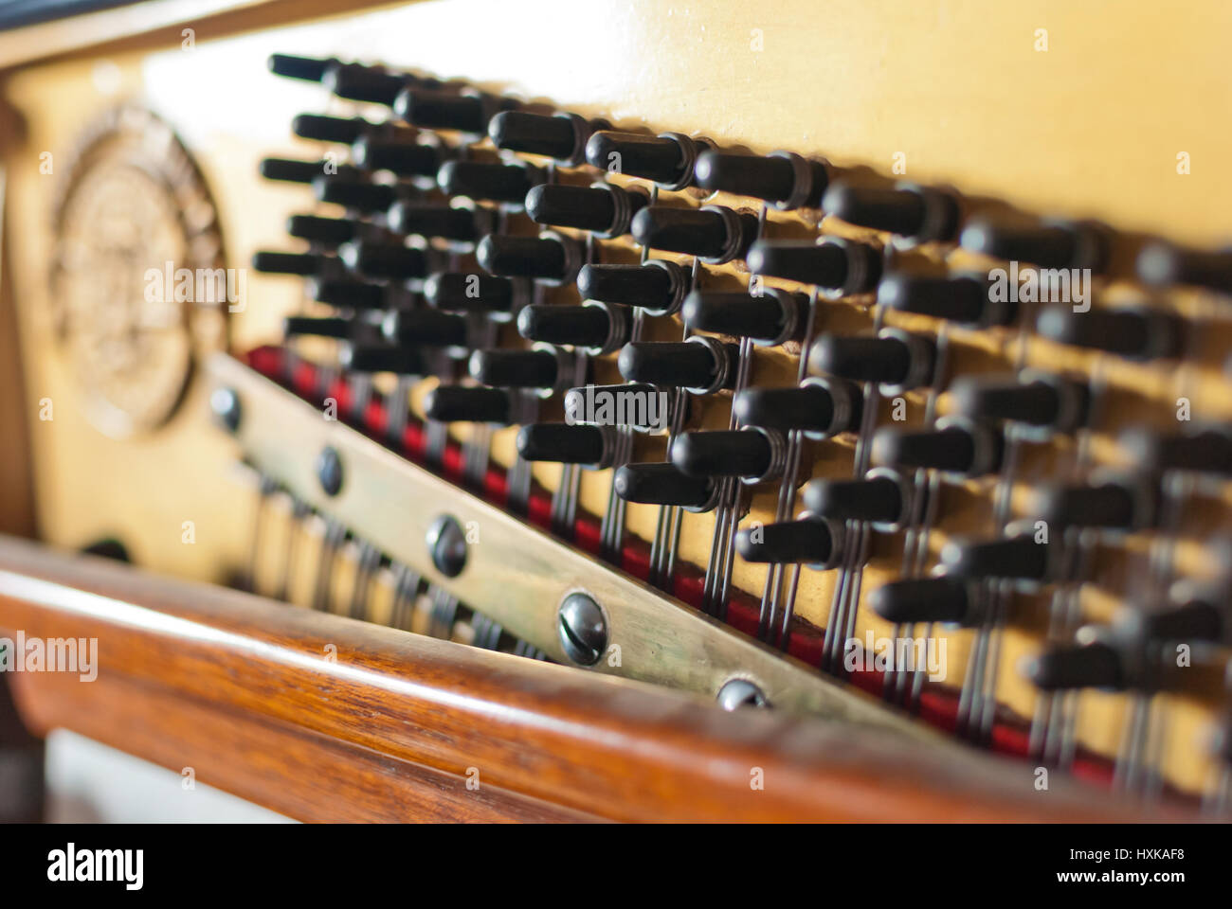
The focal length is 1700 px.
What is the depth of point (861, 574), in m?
0.314
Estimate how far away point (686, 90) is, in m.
0.349
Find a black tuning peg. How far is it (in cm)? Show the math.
Pixel: (1040, 241)
Endpoints: (961, 236), (1109, 248)
Size in the image = sqrt((1109 - 961)**2 + (248 - 236)**2) = 148 px
Physical size ~ 2.4 cm
Depth = focal length * physical size / size in the image = 1700 * 2.4 / 148 = 27.6 cm
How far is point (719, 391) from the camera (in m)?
0.332
